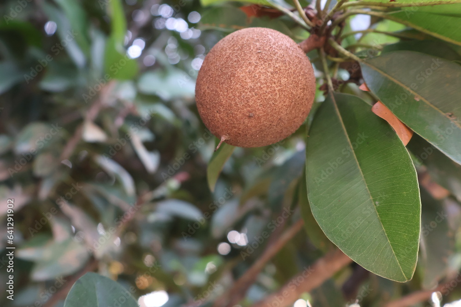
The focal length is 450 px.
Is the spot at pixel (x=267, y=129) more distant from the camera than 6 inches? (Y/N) Y.
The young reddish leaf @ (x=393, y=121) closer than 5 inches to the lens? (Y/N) N.
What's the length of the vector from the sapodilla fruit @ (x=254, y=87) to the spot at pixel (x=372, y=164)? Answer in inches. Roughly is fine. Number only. 3
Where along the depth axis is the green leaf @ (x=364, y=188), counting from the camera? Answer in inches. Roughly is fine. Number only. 9
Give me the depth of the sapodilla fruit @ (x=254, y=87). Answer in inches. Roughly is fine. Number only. 9
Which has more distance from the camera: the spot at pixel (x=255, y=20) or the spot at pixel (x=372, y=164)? spot at pixel (x=255, y=20)
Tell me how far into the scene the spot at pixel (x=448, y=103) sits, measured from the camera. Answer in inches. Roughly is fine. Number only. 9
